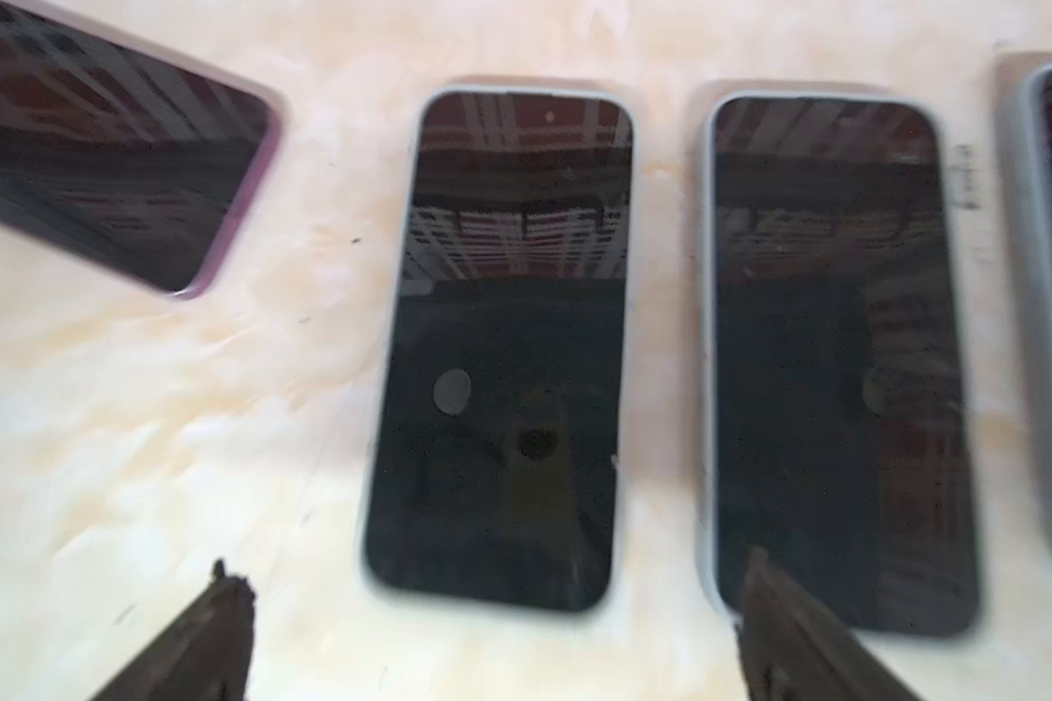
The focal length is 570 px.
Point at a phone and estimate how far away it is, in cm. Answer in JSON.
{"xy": [488, 520], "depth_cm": 16.0}
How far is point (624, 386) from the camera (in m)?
0.175
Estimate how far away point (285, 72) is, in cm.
20.8
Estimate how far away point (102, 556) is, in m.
0.172
